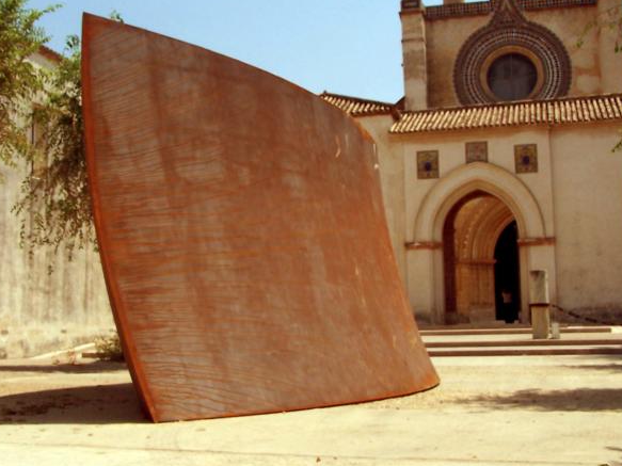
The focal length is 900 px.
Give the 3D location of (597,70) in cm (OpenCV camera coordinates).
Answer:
(1014, -573, 3251)

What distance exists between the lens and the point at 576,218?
24.9 metres

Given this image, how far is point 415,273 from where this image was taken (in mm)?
25510

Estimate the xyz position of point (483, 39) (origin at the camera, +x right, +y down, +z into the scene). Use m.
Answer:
(6.43, -7.19, 34.06)

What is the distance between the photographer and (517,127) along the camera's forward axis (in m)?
25.2

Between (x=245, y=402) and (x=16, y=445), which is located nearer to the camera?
(x=16, y=445)

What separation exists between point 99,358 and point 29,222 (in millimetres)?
3865

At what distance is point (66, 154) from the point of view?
1510 cm

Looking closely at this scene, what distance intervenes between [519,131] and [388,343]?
56.0 ft

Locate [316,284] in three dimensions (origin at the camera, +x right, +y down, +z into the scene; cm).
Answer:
(5, 48, 847)

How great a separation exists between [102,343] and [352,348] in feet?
30.8

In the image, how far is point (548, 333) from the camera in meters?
18.8

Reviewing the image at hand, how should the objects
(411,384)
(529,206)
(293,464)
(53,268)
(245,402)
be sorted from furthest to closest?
(529,206), (53,268), (411,384), (245,402), (293,464)

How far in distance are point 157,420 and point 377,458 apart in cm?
213

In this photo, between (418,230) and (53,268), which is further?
(418,230)

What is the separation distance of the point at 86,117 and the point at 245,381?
2.55 meters

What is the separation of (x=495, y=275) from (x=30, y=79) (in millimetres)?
25084

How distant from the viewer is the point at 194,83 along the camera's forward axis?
8.02 m

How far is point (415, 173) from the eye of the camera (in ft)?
84.9

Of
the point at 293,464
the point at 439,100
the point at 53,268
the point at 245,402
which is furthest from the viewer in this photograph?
the point at 439,100

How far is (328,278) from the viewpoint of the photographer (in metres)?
8.66

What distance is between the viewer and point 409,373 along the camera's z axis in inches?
386
